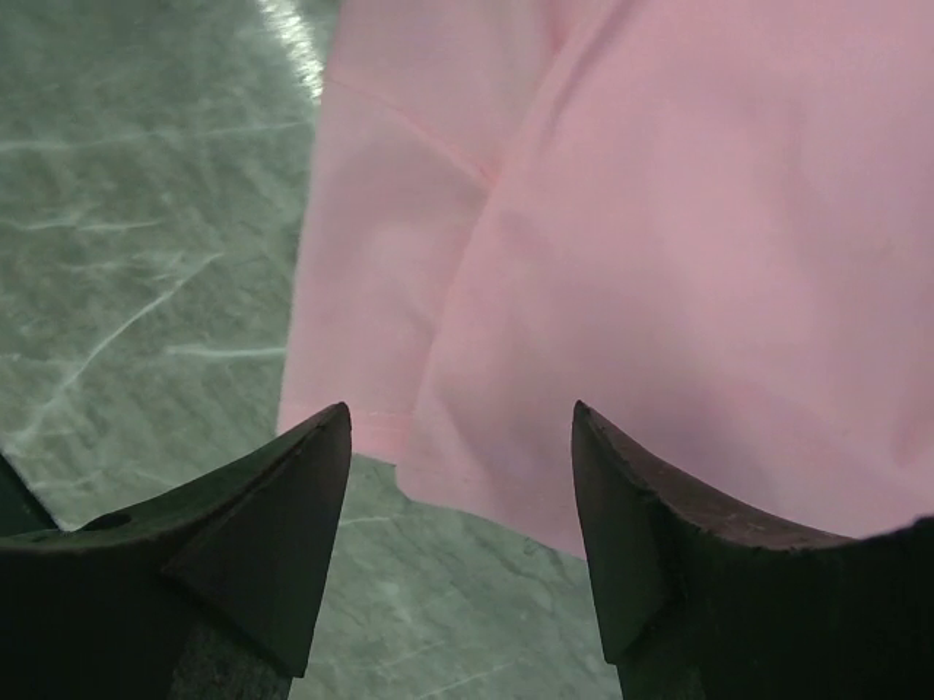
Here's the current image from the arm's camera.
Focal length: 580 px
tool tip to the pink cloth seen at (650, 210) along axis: 6.9 cm
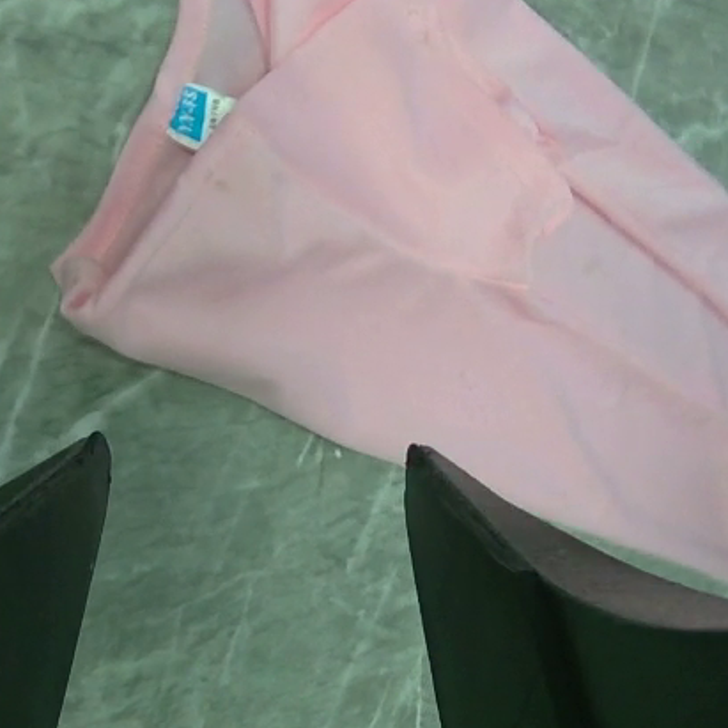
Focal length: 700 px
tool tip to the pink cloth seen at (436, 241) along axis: 19.6 cm
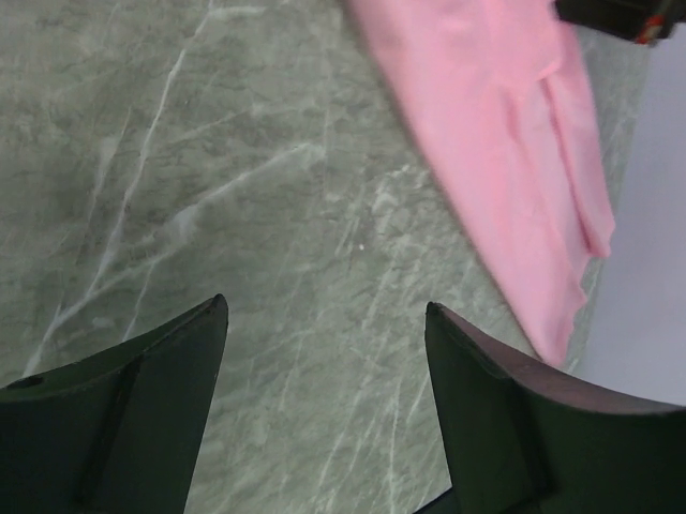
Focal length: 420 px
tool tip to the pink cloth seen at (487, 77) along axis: 24.7 cm
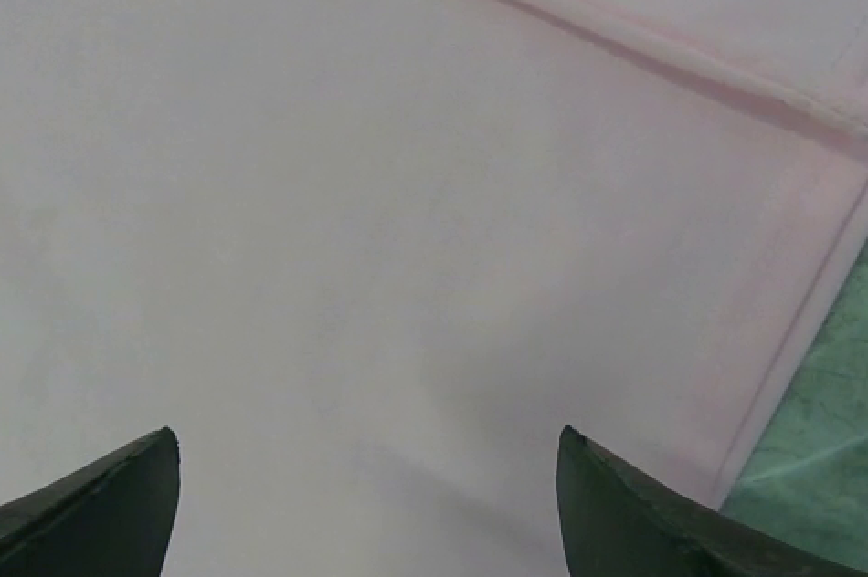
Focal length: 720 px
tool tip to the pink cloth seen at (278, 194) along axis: 9.8 cm
